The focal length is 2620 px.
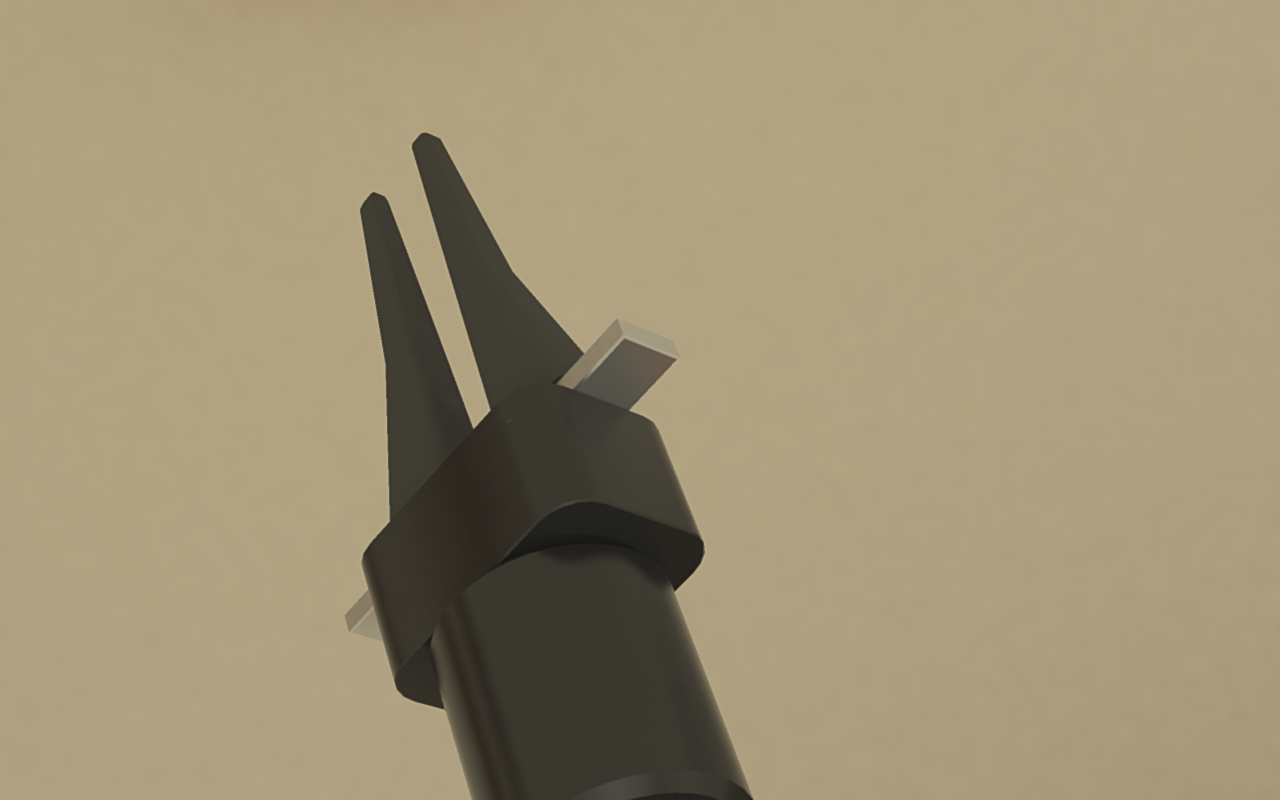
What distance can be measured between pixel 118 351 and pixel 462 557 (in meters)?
1.173

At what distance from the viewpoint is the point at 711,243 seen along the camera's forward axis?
1813 millimetres

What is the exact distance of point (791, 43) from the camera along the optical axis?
1.935 meters

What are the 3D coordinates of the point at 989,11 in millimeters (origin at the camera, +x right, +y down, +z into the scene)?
(265, -294, 1988)

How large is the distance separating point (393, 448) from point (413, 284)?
4.9cm

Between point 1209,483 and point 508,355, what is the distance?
1.253 metres

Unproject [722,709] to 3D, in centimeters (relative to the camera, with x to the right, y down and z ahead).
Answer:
(5.0, 18.9, 160.2)

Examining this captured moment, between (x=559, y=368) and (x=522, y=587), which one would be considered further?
(x=559, y=368)

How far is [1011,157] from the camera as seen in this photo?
1.905 meters

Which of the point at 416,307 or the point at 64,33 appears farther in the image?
the point at 64,33

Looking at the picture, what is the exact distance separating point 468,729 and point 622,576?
0.144 ft

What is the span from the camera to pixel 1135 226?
1886 mm

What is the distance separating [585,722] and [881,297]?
1.323 m

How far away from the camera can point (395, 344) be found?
0.621 metres

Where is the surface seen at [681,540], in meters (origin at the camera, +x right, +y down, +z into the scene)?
(0.009, 0.029, 0.550)

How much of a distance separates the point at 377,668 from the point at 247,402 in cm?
20.8

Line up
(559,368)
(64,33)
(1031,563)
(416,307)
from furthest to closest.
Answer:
1. (64,33)
2. (1031,563)
3. (416,307)
4. (559,368)

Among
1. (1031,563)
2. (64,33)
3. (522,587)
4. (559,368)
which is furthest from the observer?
(64,33)

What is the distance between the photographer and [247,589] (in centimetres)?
159.7

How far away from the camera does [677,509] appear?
55.2 centimetres

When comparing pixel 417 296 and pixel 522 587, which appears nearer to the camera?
pixel 522 587

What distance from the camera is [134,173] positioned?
176.6cm

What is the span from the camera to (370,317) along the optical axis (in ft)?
5.674
